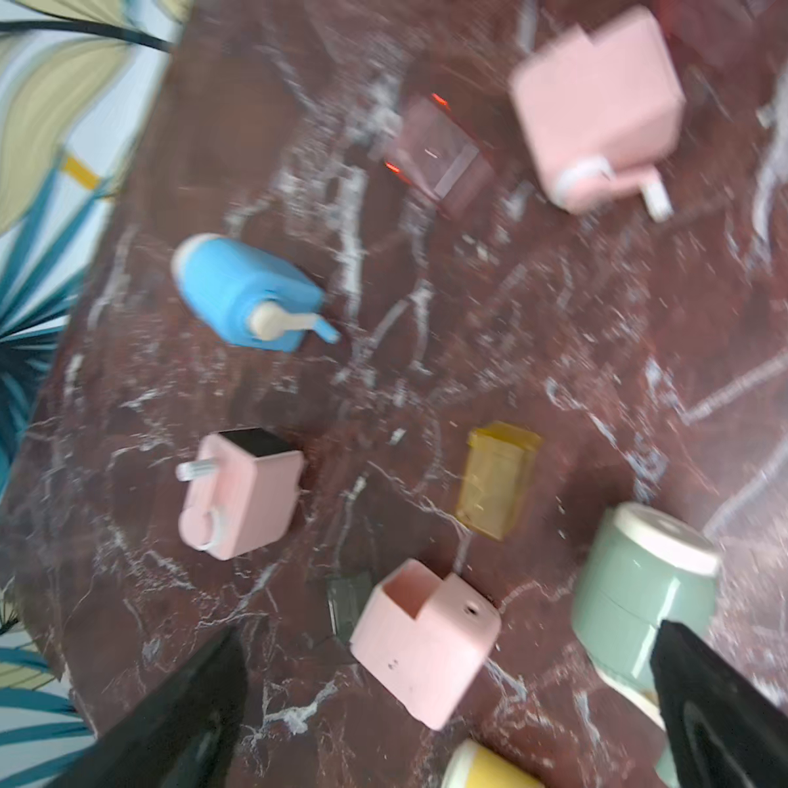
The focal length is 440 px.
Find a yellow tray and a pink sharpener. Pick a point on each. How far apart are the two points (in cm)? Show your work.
Yellow tray: at (494, 481), depth ≈ 26.9 cm
Pink sharpener: at (424, 653), depth ≈ 27.3 cm
Offset in the image plane ≈ 10.9 cm
Depth offset = 27.3 − 26.9 = 0.4 cm
Straight-line distance = √(offset in the image plane² + depth offset²) = √(10.9² + 0.4²) = 10.9 cm
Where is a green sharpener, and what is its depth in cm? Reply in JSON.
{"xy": [641, 593], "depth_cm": 20.4}
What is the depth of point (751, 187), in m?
0.26
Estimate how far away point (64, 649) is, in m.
0.49
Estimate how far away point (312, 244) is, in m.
0.37
